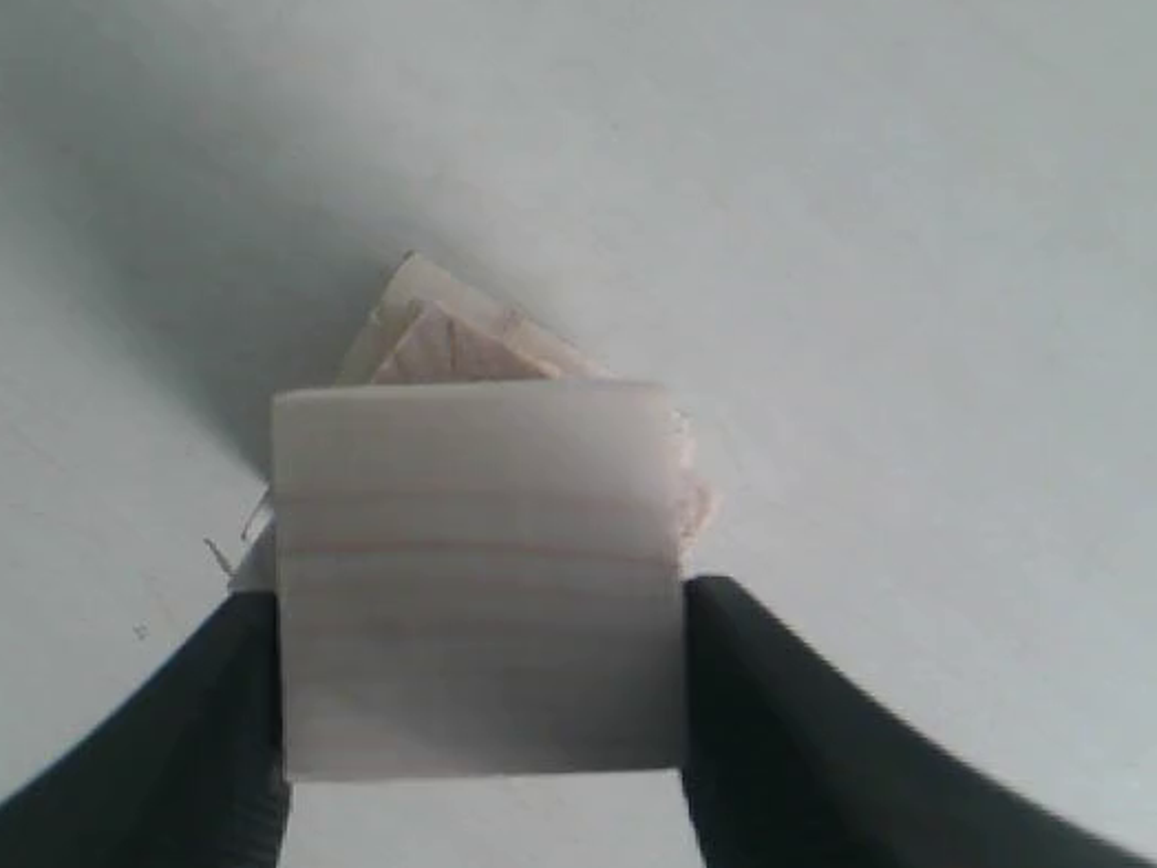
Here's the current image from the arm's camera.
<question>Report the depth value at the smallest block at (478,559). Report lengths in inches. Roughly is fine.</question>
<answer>Somewhere near 4 inches.</answer>
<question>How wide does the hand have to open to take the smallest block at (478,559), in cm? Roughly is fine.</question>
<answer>Approximately 4 centimetres.</answer>
